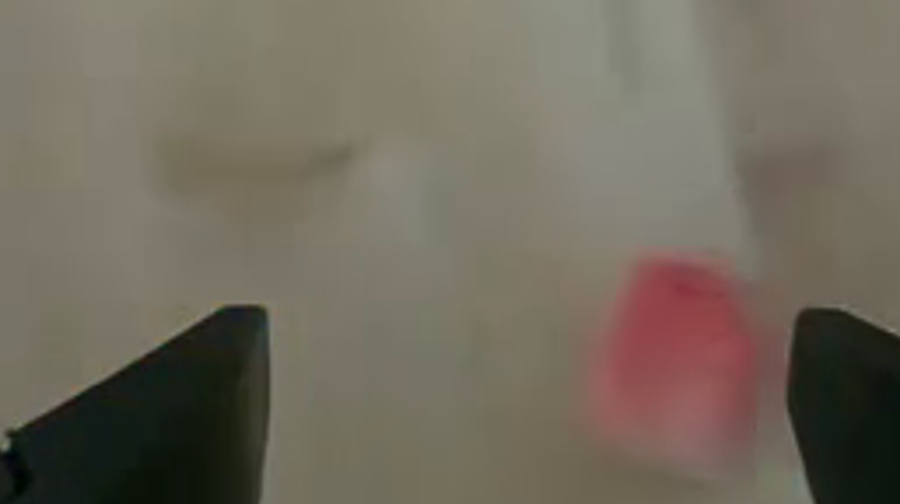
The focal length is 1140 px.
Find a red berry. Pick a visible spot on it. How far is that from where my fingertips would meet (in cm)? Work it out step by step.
Where the fingertips would meet: pixel (536, 355), depth ≈ 11.0 cm
Red berry: pixel (670, 362), depth ≈ 21.8 cm
Forward = object depth - fingertip depth = 21.8 - 11.0 = 10.8 cm
Right of the fingertips ≈ 3.6 cm
Down from the fingertips ≈ 2.0 cm
Straight-line distance = sqrt(forward^2 + right^2 + down^2) = sqrt(10.8^2 + 3.6^2 + 2.0^2) = 11.6 cm
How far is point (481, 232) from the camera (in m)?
0.23
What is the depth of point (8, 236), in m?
0.23
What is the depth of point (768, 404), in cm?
21.5
